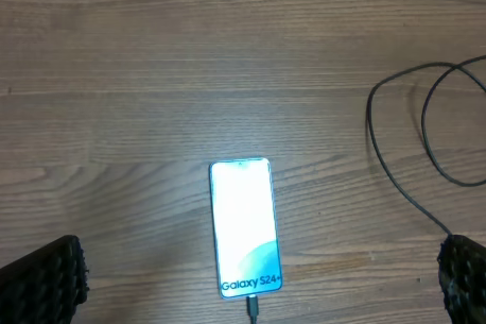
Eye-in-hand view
To grasp the phone at (244, 218), the gripper must open about 7.3 cm.
The estimate for the length of the phone at (244, 218) is 15.6 cm.
The depth at the phone at (244, 218) is 41.6 cm.
